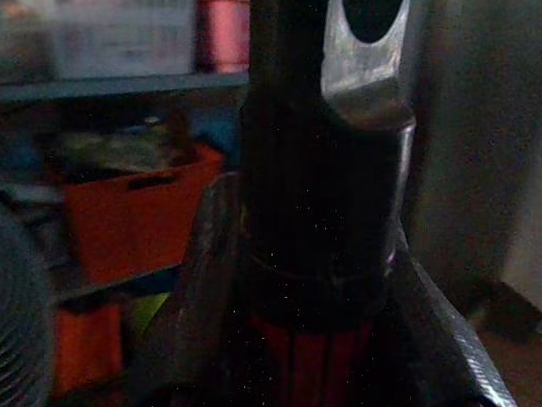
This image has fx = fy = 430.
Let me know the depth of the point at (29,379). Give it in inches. It's about 14.5 inches away.
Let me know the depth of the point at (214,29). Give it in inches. It's about 29.0 inches away.
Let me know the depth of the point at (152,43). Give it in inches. It's about 26.5 inches away.
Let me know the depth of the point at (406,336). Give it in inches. It's about 2.3 inches away.
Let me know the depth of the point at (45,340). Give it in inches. It's about 15.4 inches away.
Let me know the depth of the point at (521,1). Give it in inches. It's about 35.7 inches away.
